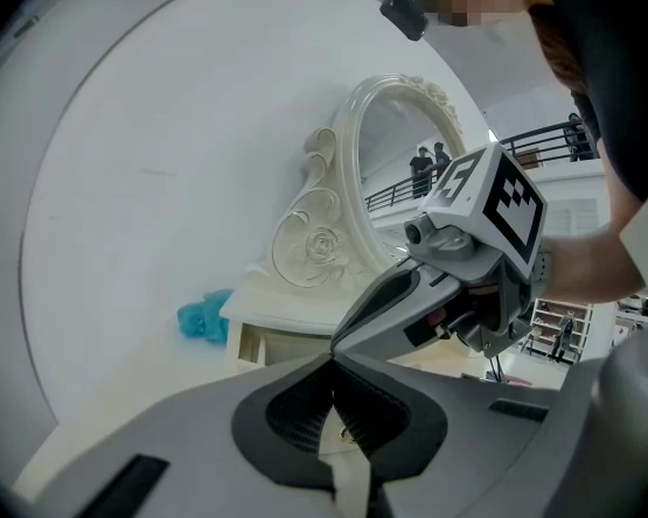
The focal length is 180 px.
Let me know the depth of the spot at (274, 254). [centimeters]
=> Its depth is about 28.6 cm.
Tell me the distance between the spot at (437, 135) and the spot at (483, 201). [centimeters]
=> Best guess: 67.0 cm.
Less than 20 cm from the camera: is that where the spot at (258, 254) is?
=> No
